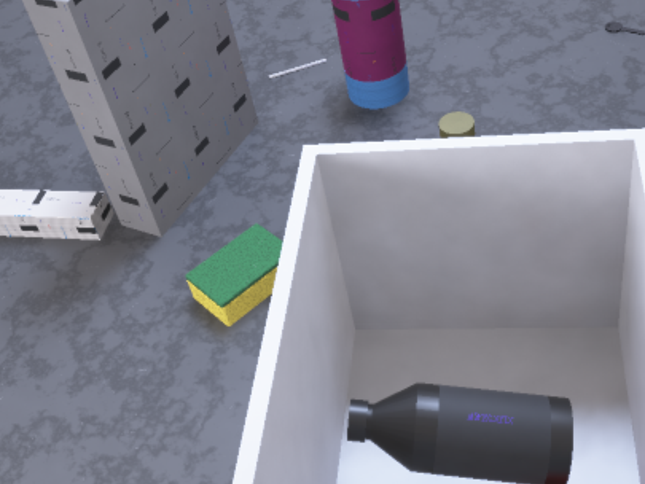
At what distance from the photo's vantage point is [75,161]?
1122mm

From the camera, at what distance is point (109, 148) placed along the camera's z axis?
92.6 centimetres

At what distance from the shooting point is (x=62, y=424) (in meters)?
0.846

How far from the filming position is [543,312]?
0.812m

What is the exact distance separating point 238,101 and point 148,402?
1.261 feet

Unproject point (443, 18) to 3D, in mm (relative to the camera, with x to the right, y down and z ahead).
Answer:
(162, -299, 1211)

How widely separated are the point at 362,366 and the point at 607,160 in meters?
0.290

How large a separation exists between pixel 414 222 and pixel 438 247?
0.035 metres

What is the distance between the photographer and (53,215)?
100.2cm

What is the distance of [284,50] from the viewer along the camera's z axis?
1.220m

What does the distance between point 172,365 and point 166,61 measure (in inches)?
12.12

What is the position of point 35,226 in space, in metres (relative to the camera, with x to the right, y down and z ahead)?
(-0.319, -0.017, 1.020)

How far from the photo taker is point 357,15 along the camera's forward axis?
1.006 m

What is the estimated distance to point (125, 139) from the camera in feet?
2.971

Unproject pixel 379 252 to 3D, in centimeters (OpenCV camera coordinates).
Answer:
(4.9, 0.9, 78.1)

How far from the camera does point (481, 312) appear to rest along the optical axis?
2.698 feet
